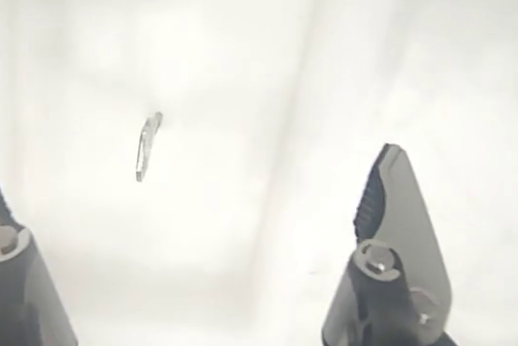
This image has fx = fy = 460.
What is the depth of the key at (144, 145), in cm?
23.3
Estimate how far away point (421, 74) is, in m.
0.220
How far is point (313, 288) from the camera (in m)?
0.275
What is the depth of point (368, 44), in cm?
21.2
